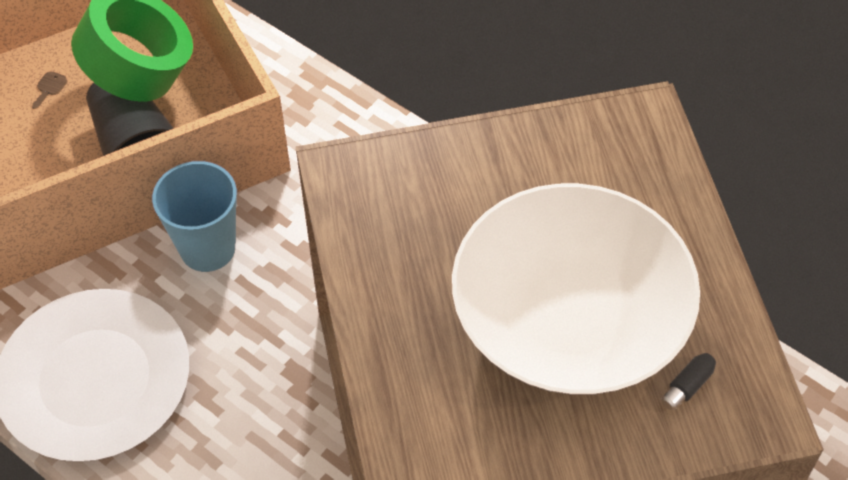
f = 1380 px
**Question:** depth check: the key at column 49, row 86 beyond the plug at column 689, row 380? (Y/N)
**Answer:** Y

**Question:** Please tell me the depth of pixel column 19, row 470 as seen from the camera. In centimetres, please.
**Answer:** 207cm

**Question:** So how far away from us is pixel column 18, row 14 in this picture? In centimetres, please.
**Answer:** 147cm

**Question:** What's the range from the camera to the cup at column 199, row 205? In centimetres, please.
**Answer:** 135cm

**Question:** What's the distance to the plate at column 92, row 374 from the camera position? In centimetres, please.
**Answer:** 128cm

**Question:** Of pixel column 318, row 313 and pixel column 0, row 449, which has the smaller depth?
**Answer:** pixel column 318, row 313

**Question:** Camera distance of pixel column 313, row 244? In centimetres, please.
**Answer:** 121cm

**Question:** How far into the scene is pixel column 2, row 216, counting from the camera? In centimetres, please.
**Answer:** 126cm

